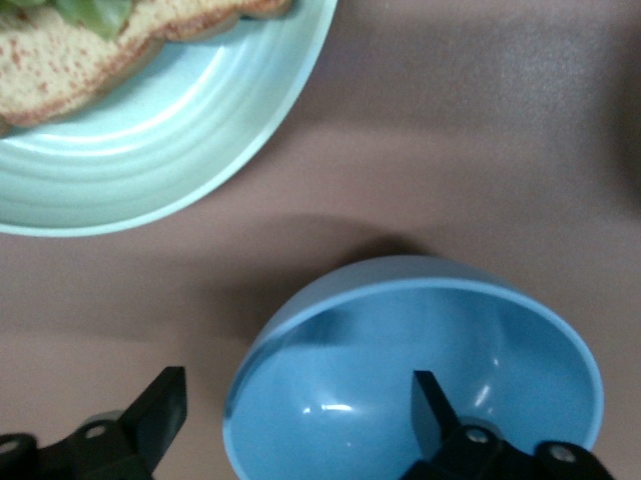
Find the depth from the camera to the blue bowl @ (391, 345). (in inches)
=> 7.3 in
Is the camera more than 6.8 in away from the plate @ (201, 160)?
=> no
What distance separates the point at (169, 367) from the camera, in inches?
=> 5.7 in
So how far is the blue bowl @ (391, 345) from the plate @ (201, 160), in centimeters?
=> 12.0 cm
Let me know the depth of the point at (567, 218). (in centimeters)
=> 16.5 cm
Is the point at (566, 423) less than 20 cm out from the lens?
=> yes
